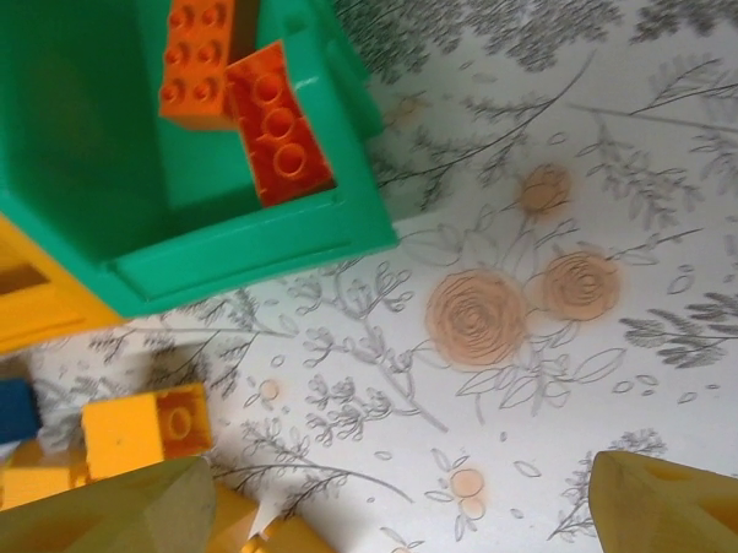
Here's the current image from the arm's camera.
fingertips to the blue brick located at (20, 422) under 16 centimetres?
No.
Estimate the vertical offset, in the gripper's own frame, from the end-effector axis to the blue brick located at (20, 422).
Down 8.8 centimetres.
